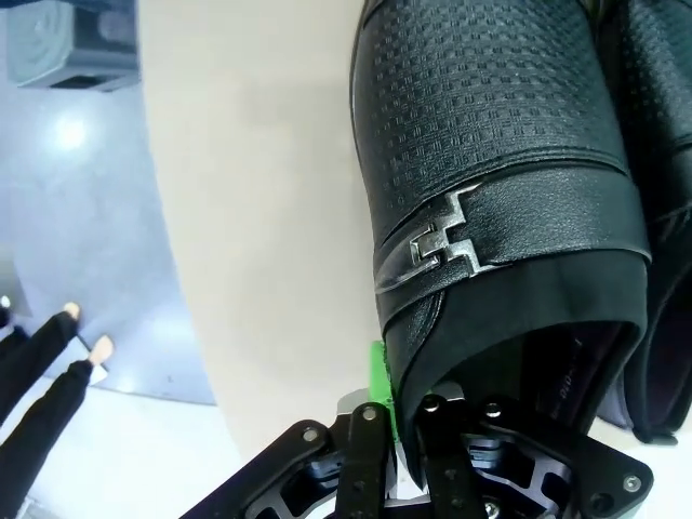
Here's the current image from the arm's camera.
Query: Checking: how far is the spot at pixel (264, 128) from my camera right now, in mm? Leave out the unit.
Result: 175
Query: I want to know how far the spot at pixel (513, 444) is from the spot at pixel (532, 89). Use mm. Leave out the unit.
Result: 101
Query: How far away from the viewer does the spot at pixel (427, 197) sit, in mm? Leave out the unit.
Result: 106
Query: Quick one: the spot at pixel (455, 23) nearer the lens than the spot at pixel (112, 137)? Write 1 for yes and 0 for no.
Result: 1
